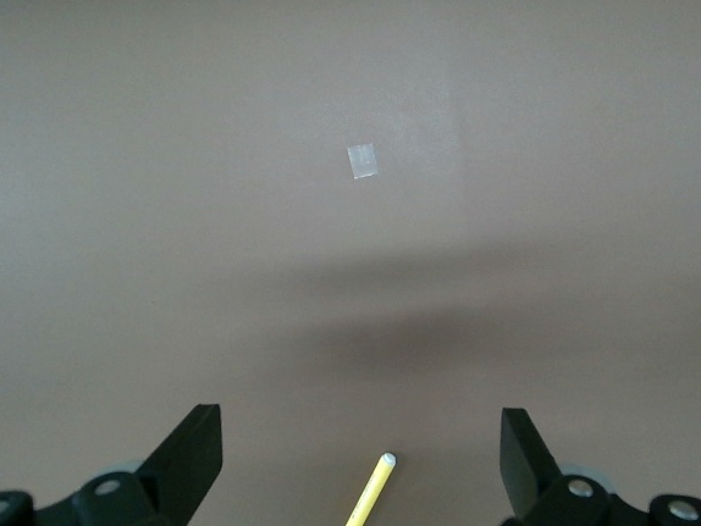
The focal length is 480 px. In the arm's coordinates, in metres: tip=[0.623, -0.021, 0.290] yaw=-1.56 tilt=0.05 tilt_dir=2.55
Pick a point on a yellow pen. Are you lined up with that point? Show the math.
Yellow pen: at (384, 468)
Going straight down, the gripper lands at: (391, 261)
Error right in the picture ≈ -0.011 m
Error up in the picture ≈ -0.211 m
Picture right, in the arm's axes = (cos(yaw), sin(yaw)) = (cos(-1.56), sin(-1.56)) = (0.011, -1.000)
Picture up, in the arm's axes = (-sin(yaw), cos(yaw)) = (1.000, 0.011)
Move = error right * picture right + error up * picture up = -0.011 * (0.011, -1.000) + (-0.211) * (1.000, 0.011) = (-0.211, 0.009) m
New position = tip + move = (0.623, -0.021) + (-0.211, 0.009) = (0.412, -0.012) m
Distance to move = sqrt((-0.211)^2 + 0.009^2) = 0.211 m
Lined up (within 0.02 m)? 0.211 >= 0.02, so no
